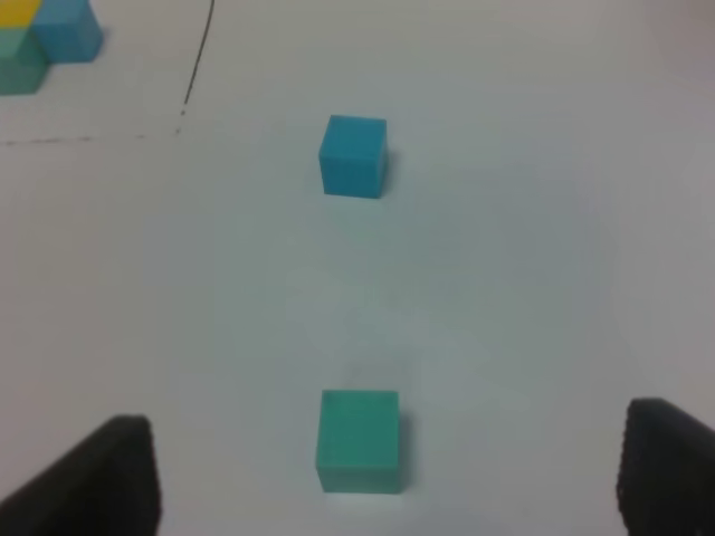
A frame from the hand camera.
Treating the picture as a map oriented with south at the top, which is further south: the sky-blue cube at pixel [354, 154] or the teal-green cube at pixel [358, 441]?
the sky-blue cube
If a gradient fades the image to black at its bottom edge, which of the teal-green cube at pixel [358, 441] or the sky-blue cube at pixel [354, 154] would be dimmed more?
the teal-green cube
